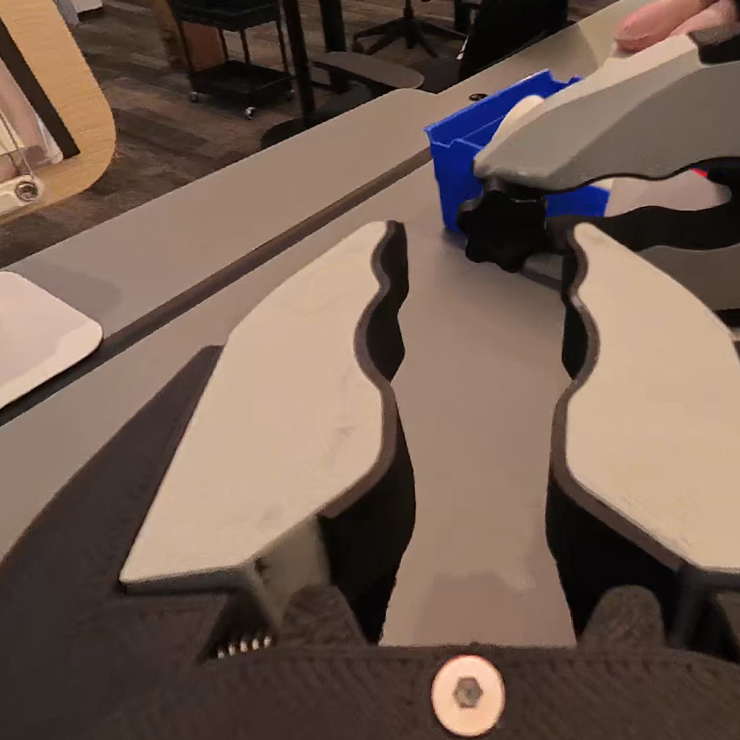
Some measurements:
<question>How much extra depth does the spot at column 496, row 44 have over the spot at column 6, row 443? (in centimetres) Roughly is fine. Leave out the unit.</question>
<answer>67</answer>
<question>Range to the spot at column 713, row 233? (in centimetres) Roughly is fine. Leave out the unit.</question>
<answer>13</answer>
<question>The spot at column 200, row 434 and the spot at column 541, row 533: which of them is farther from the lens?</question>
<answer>spot at column 541, row 533</answer>
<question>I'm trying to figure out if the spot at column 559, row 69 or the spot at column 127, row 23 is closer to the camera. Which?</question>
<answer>spot at column 559, row 69</answer>
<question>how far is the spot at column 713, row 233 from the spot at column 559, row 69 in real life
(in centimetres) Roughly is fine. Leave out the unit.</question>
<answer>99</answer>
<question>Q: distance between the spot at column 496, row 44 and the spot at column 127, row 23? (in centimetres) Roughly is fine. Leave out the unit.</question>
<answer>339</answer>
